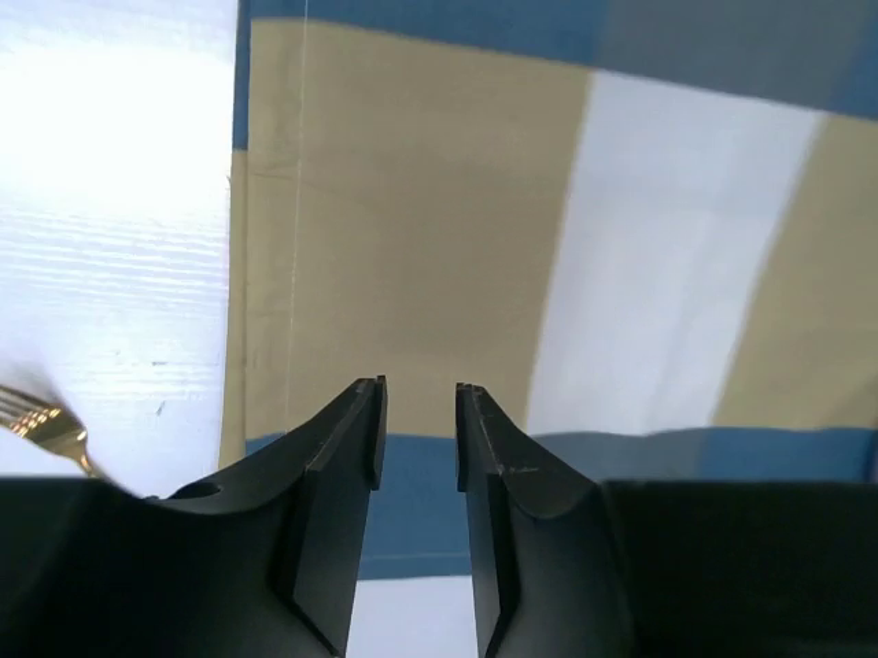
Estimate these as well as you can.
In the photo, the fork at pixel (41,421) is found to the left of the gripper.
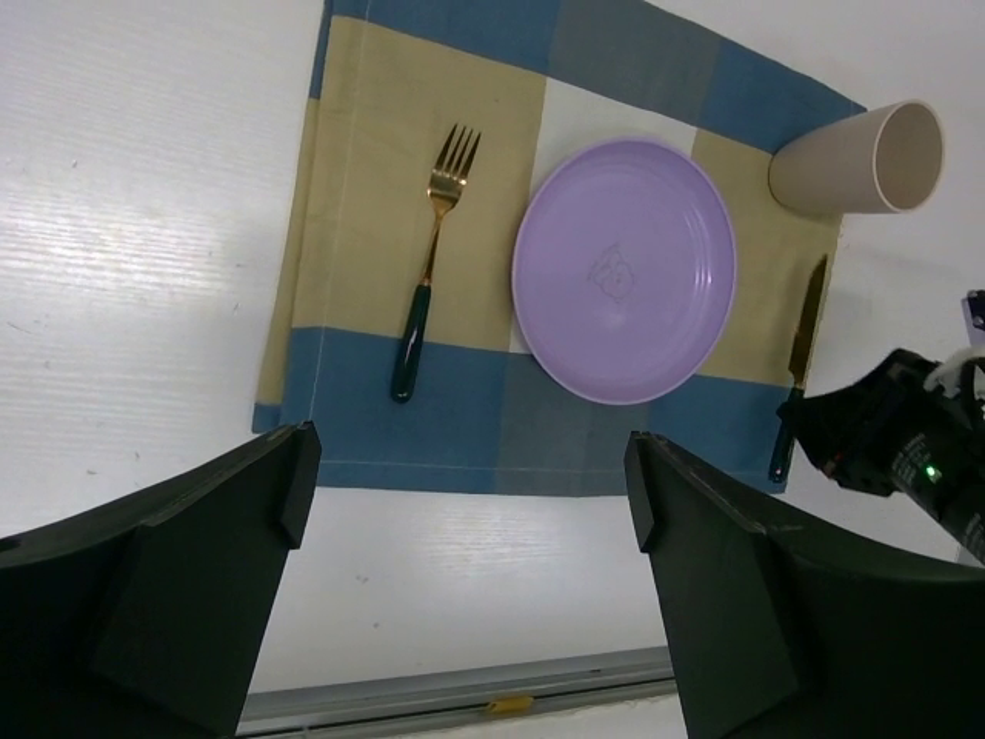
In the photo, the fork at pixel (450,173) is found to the left of the gripper.
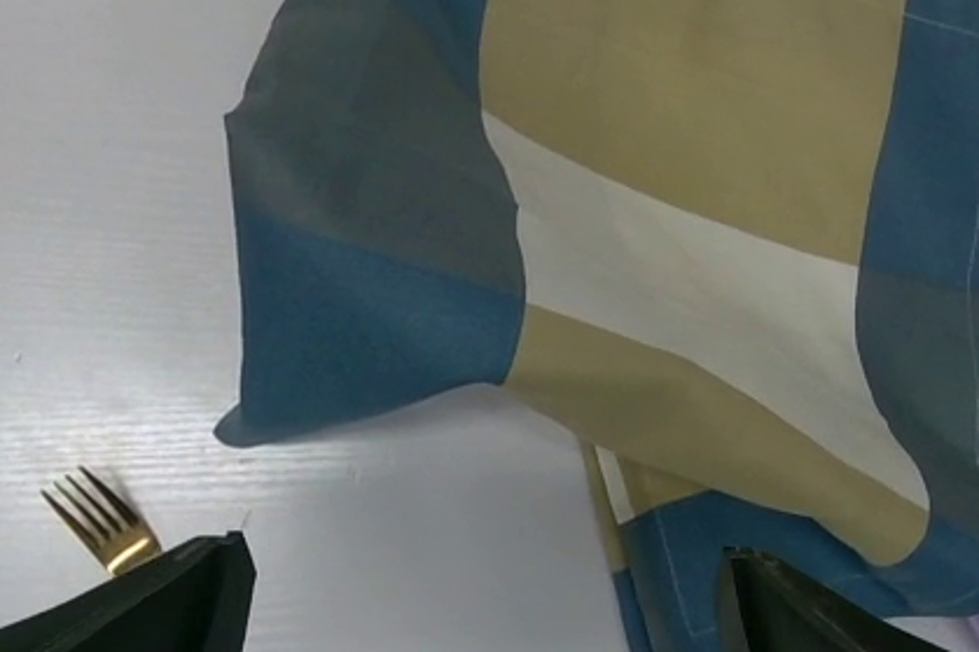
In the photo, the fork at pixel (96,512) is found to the left of the gripper.
